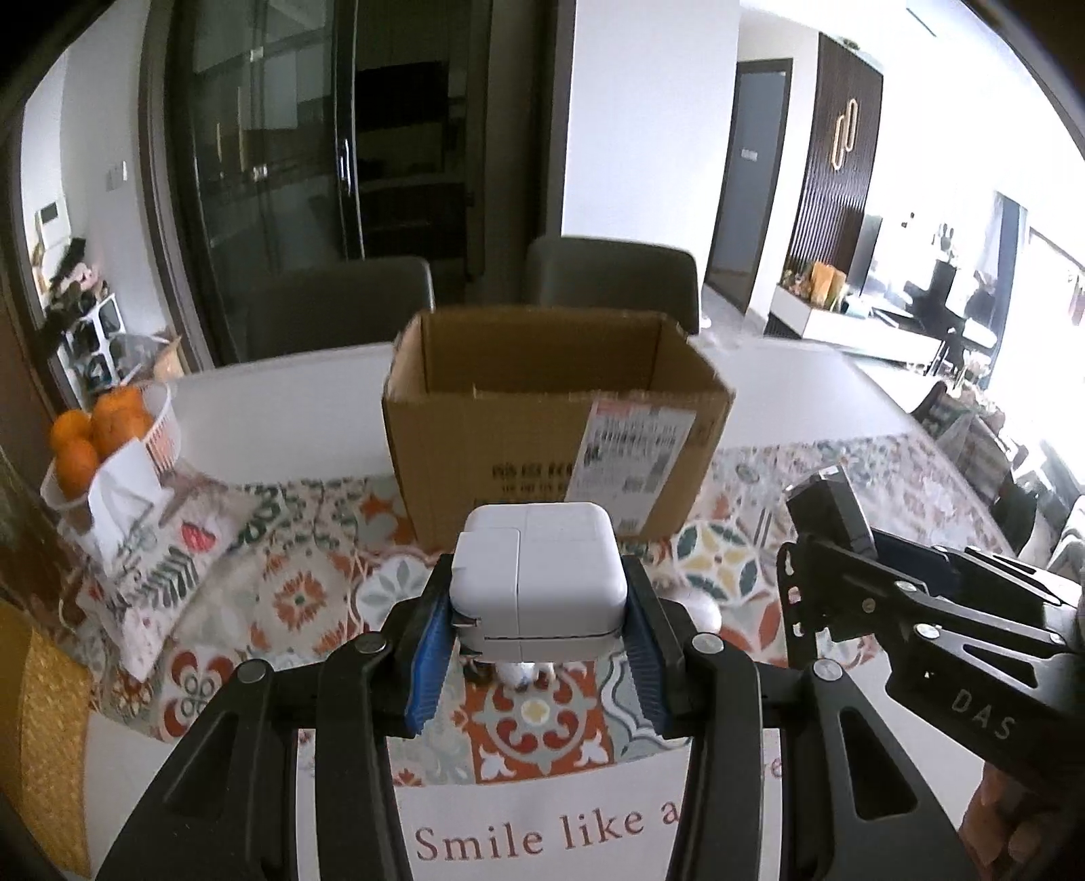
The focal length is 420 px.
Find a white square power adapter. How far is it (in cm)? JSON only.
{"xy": [540, 577], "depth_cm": 9.8}
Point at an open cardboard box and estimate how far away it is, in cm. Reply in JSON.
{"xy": [553, 421], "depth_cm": 25.5}
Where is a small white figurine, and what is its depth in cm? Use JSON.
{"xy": [526, 671], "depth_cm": 25.1}
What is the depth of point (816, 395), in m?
0.57
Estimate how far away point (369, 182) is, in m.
2.11
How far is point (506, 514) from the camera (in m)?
0.12
